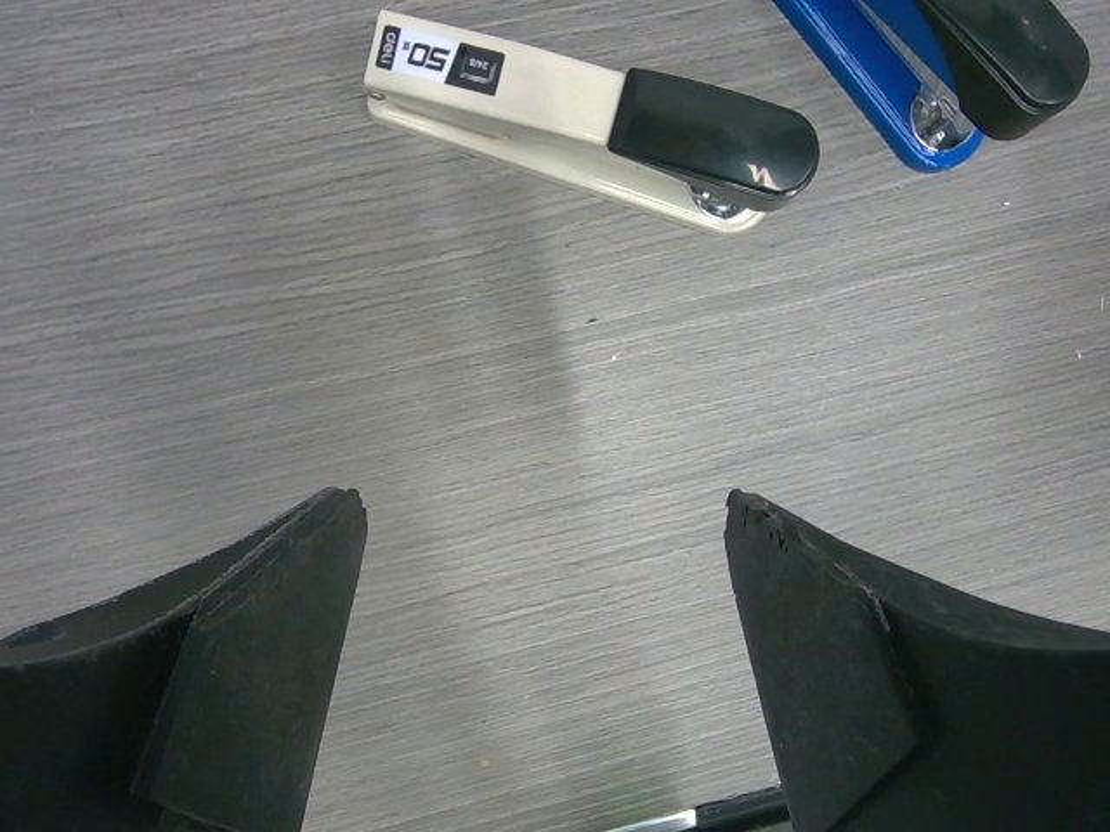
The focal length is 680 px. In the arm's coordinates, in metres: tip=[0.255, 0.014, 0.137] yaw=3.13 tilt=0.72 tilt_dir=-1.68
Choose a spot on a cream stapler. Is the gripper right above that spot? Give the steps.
Cream stapler: at (706, 156)
Going straight down, the gripper lands at: (518, 415)
Error right in the picture ~ 0.054 m
Error up in the picture ~ 0.088 m
Picture right, in the arm's axes = (cos(yaw), sin(yaw)) = (cos(3.13), sin(3.13)) = (-1.000, 0.012)
Picture up, in the arm's axes = (-sin(yaw), cos(yaw)) = (-0.012, -1.000)
Move = error right * picture right + error up * picture up = 0.054 * (-1.000, 0.012) + 0.088 * (-0.012, -1.000) = (-0.055, -0.087) m
Target = tip + move = (0.255, 0.014) + (-0.055, -0.087) = (0.200, -0.073) m
Length of the move = sqrt((-0.055)**2 + (-0.087)**2) = 0.103 m
Lined up (within 0.02 m)? 0.103 >= 0.02, so no
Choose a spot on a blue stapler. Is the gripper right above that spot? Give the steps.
Blue stapler: at (946, 73)
Going straight down, the gripper lands at: (518, 415)
Error right in the picture ~ 0.138 m
Error up in the picture ~ 0.119 m
Picture right, in the arm's axes = (cos(yaw), sin(yaw)) = (cos(3.13), sin(3.13)) = (-1.000, 0.012)
Picture up, in the arm's axes = (-sin(yaw), cos(yaw)) = (-0.012, -1.000)
Move = error right * picture right + error up * picture up = 0.138 * (-1.000, 0.012) + 0.119 * (-0.012, -1.000) = (-0.139, -0.117) m
Target = tip + move = (0.255, 0.014) + (-0.139, -0.117) = (0.116, -0.103) m
Length of the move = sqrt((-0.139)**2 + (-0.117)**2) = 0.182 m
Lined up (within 0.02 m)? 0.182 >= 0.02, so no
